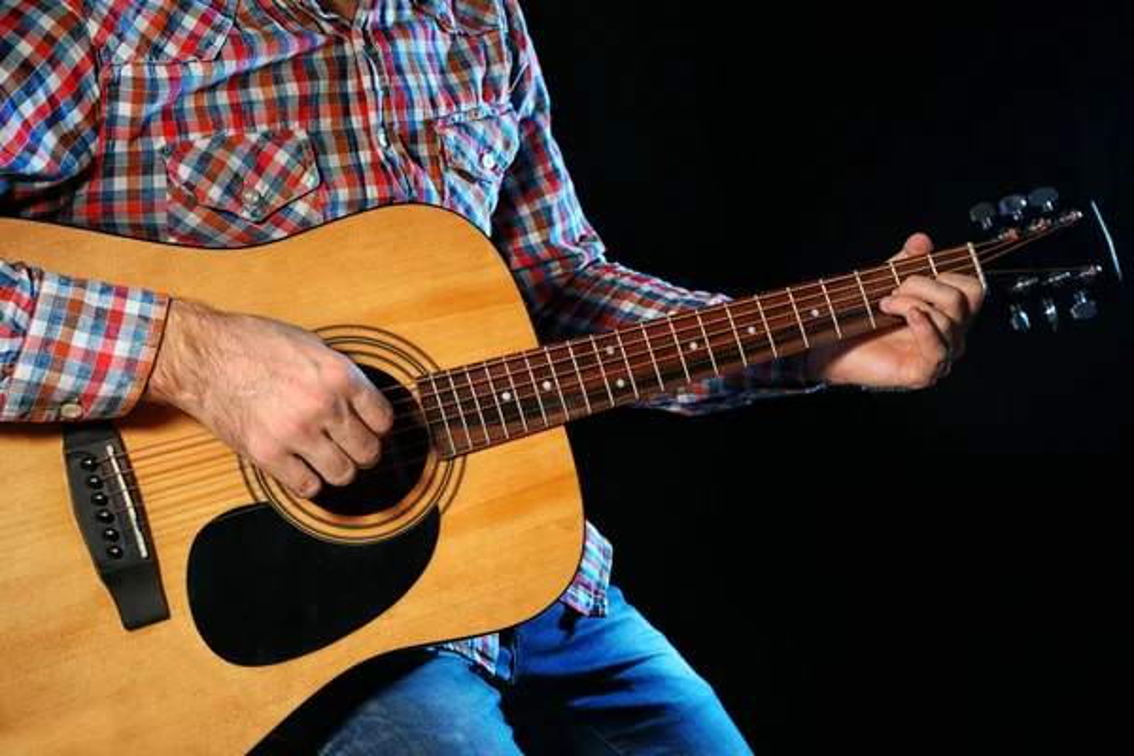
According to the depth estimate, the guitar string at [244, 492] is 116.6 centimetres from the camera.
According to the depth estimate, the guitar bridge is 112.8 centimetres from the camera.
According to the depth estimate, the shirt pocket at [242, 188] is 130.9 centimetres from the camera.
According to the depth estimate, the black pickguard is 116.8 centimetres from the camera.
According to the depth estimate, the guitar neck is 125.4 centimetres from the camera.
